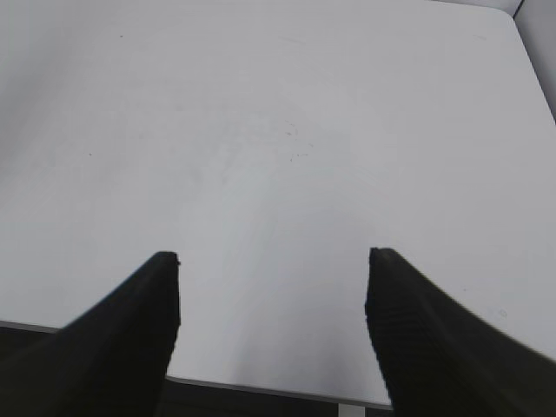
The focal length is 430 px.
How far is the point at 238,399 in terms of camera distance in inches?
13.37

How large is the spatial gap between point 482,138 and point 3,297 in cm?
50.0

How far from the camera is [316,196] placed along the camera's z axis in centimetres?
42.8

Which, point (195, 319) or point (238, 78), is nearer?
point (195, 319)

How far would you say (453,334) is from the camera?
7.8cm

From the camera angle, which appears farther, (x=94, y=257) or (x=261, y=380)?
(x=94, y=257)

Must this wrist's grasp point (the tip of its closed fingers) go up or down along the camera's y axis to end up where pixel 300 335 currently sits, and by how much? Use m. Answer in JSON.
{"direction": "down", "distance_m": 0.090}

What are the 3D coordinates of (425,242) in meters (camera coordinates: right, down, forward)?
(0.137, 0.047, 0.403)

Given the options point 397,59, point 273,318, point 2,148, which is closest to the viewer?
point 273,318

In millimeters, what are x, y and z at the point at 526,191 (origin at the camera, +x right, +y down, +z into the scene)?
(256, -1, 447)

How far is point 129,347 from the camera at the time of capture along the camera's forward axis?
0.08 m

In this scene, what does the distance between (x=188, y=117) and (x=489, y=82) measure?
38.5 cm

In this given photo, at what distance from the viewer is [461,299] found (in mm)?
371

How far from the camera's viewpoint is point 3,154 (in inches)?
17.23

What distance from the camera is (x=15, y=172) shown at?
425 mm

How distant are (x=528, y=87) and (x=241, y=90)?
0.37m

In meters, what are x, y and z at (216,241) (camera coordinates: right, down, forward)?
(-0.058, 0.044, 0.392)

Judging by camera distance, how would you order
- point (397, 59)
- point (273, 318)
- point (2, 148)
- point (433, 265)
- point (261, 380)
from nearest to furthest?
point (261, 380) < point (273, 318) < point (433, 265) < point (2, 148) < point (397, 59)

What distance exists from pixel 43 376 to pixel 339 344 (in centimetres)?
30.4

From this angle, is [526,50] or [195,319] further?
[526,50]

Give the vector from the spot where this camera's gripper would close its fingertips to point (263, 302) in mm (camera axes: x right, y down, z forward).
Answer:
(-13, 67, 237)

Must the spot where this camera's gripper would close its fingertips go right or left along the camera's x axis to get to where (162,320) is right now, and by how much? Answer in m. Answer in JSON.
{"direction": "left", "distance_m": 0.027}

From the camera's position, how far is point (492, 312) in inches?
14.39

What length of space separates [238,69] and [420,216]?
0.944 ft

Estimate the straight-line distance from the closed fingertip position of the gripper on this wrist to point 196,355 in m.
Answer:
0.24

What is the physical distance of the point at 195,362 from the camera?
0.33 metres

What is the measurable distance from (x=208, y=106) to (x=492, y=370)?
465 mm
